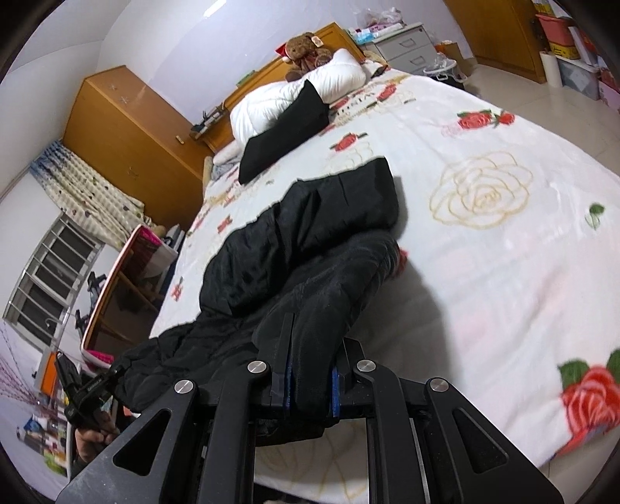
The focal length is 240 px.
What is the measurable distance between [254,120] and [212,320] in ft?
3.82

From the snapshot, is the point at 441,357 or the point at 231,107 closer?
the point at 441,357

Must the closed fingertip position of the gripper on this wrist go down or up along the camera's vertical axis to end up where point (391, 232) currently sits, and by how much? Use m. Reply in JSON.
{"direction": "up", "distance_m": 0.081}

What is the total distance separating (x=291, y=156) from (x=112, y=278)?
1.04m

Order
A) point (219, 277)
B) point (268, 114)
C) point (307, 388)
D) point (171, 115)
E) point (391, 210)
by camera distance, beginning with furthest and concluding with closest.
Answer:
point (171, 115) → point (268, 114) → point (219, 277) → point (391, 210) → point (307, 388)

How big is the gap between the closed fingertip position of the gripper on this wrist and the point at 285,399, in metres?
0.06

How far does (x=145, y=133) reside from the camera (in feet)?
4.04

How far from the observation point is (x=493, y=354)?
0.500 feet

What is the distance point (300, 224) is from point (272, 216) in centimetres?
6.8

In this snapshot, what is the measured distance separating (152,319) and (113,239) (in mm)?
732

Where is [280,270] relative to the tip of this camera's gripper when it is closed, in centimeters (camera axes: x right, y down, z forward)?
(-4.6, -2.2, 24.7)

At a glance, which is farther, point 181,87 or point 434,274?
point 181,87

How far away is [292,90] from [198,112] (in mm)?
1137

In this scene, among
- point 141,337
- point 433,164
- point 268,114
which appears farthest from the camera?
point 141,337

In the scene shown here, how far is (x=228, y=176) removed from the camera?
1.49 meters

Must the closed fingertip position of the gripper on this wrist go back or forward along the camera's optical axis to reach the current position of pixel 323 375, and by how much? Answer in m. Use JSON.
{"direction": "back", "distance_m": 0.052}

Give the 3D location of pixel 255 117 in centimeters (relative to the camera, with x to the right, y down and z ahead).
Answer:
(-29.4, -80.0, 114.1)

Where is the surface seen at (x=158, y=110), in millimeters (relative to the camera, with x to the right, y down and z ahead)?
(-1231, -1233, 1380)

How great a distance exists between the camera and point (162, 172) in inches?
58.73

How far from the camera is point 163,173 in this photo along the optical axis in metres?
1.50

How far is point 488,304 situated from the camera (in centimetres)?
17.8

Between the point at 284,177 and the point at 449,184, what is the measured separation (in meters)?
0.60

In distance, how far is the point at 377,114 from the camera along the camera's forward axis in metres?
0.67

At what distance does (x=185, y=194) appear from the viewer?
165.8 centimetres

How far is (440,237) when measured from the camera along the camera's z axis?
28.0 cm

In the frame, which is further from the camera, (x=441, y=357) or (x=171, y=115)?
(x=171, y=115)

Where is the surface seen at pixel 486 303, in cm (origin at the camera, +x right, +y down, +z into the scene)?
(17.1, 4.1, 18.0)
